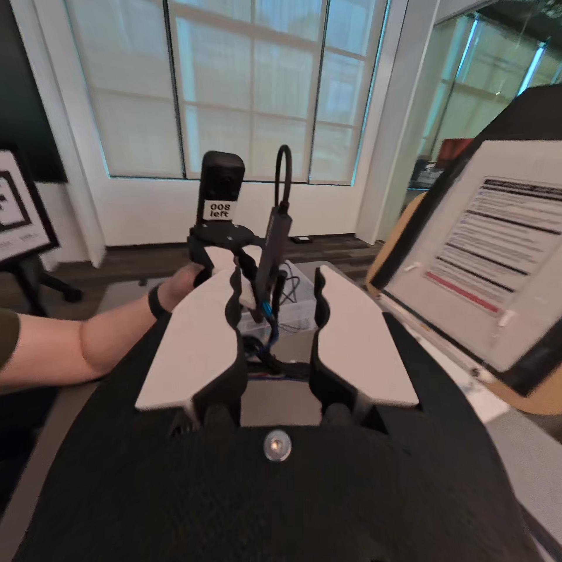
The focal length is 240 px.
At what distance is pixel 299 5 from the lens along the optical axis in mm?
2327

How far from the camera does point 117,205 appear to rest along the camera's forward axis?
2.460m

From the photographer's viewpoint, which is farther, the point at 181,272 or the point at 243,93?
the point at 243,93

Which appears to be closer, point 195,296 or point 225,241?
point 195,296

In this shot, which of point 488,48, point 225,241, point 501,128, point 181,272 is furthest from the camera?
point 488,48

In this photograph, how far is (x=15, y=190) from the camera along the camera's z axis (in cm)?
66.4

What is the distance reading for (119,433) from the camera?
0.183 feet

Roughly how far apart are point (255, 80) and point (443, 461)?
3249mm

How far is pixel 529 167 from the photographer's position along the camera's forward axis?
32.3cm

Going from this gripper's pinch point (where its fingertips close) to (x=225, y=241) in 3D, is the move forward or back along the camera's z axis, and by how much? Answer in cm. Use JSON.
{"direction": "forward", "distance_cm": 12.3}

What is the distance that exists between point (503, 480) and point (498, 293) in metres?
0.384

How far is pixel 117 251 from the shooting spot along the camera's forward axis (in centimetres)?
263.1

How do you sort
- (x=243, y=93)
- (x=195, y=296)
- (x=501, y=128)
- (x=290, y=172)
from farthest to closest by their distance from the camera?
(x=243, y=93) → (x=501, y=128) → (x=290, y=172) → (x=195, y=296)

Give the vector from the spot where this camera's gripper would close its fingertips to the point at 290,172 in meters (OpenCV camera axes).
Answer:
(0.008, -0.073, 0.029)

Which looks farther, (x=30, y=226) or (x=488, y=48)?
(x=488, y=48)

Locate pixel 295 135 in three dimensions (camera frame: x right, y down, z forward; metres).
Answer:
(0.177, -1.771, 2.874)

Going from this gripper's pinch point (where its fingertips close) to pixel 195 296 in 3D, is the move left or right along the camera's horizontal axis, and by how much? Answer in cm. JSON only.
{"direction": "left", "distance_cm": 3.6}

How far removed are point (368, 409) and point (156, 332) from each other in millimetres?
73

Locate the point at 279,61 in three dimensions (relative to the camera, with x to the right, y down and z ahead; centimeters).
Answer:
(-2.0, -230.5, 247.7)

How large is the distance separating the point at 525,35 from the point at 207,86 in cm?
459.0

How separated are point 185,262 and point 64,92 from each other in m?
1.677

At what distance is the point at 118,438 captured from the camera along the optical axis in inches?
2.16

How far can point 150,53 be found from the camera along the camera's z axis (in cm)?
209.1

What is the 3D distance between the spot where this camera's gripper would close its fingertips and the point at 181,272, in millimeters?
202

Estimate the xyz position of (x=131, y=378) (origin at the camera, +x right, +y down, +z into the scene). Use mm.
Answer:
(-43, 28, 68)

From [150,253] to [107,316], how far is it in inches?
100.88

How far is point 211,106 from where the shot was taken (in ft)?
7.972
